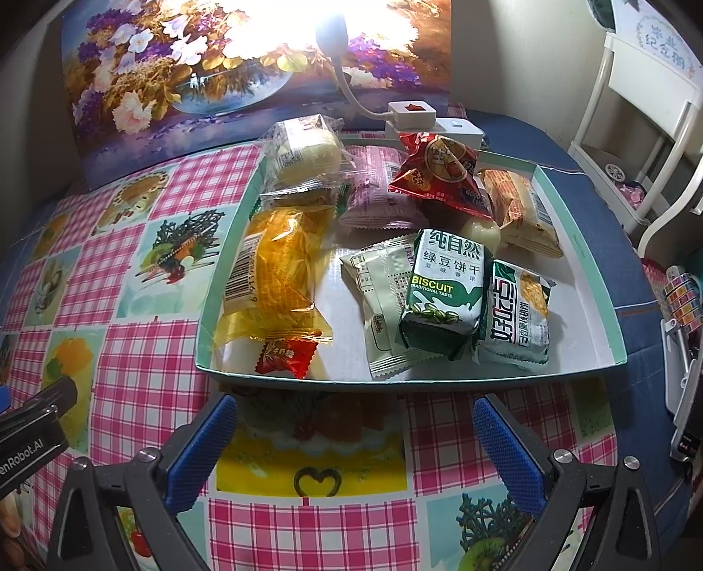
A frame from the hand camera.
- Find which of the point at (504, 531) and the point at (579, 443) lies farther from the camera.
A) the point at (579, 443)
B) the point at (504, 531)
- A
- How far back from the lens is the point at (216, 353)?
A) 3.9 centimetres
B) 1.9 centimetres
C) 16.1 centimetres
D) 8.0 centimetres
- C
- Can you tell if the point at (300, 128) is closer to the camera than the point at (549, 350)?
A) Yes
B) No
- B
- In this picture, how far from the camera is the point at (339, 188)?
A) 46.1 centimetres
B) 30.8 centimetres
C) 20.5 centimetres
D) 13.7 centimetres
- C
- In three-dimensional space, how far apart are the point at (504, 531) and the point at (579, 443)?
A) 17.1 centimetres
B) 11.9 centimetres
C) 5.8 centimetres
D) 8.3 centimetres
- D
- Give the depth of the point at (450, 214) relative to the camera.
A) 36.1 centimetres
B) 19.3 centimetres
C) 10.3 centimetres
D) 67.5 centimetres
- B
